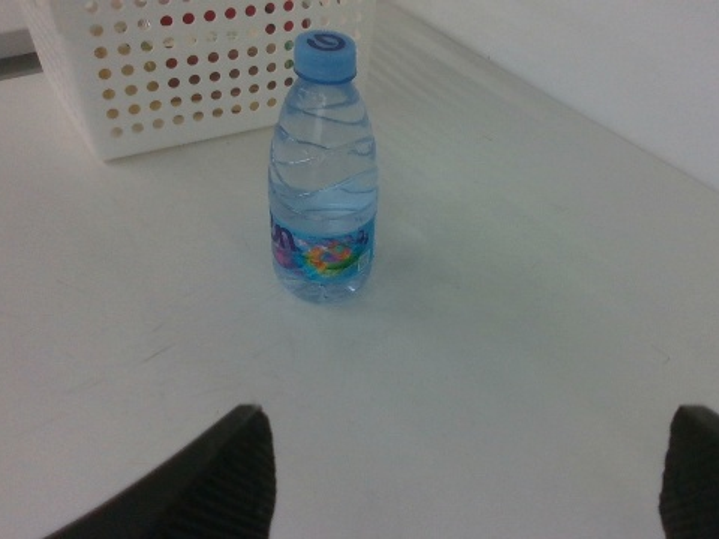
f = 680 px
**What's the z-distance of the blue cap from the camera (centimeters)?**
33.8 cm

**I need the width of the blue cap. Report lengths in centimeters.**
3.0 cm

